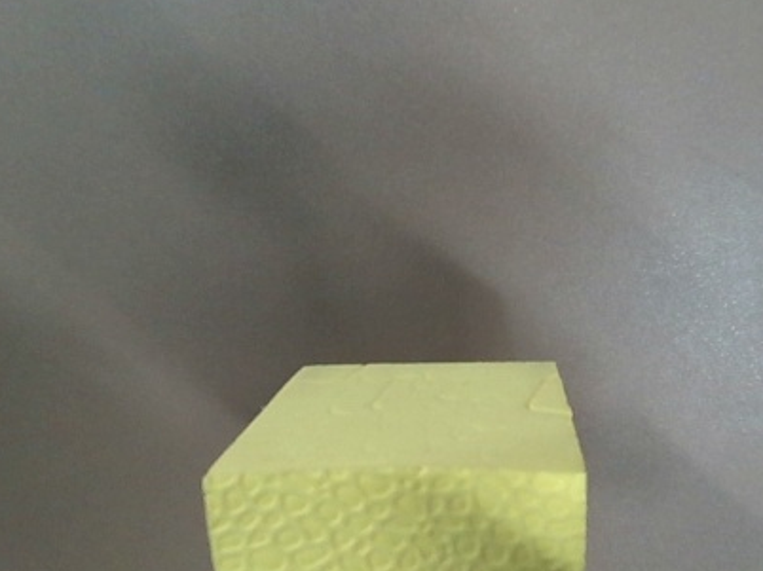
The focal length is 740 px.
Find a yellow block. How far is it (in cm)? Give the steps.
Pixel: (399, 505)
Edge pixels: (213, 562), (583, 562)
Span in pixels = 583 − 213 = 370 px
Actual span ≈ 5.7 cm
Distance = focal length × actual span ÷ span in pixels = 740 × 5.7 ÷ 370 = 11.4 cm
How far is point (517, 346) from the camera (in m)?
0.228
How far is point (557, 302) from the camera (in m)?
0.224
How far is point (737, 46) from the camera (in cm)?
20.7
